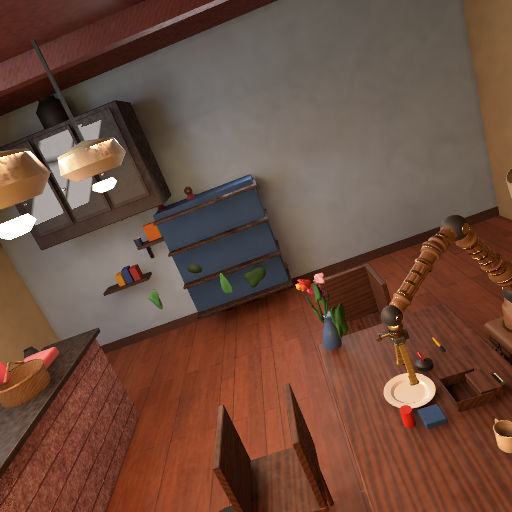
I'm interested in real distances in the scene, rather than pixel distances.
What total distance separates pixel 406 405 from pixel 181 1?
3.158 meters

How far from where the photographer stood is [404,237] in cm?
545.4

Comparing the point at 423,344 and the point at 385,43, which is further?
the point at 385,43

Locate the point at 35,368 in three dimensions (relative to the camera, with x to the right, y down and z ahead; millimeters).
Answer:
(-1787, 912, 3229)

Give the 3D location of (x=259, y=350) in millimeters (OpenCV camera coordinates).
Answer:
(39, 1056, 4450)

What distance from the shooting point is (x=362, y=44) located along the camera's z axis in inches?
183.92

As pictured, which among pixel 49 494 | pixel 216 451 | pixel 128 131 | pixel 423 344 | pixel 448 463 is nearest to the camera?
pixel 448 463

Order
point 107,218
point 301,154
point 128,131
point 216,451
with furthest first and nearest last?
point 301,154 > point 107,218 > point 128,131 > point 216,451

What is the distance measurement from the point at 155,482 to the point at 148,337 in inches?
109.88

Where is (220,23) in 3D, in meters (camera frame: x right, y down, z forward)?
(-0.404, -2.644, 4.530)

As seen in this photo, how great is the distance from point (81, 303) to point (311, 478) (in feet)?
15.186

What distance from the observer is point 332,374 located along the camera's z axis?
2.423 m

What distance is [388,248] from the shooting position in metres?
5.483

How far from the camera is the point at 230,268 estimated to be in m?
4.994

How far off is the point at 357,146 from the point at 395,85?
2.690 ft

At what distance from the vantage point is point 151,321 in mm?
5756

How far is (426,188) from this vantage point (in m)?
5.244

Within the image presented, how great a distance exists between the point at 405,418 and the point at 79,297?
4.915 metres

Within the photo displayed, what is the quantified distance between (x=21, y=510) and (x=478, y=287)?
4.210 m

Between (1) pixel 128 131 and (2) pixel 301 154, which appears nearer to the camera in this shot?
(1) pixel 128 131

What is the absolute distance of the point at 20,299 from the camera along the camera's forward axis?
209.17 inches

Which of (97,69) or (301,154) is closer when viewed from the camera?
(97,69)

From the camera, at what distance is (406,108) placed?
4.915 m
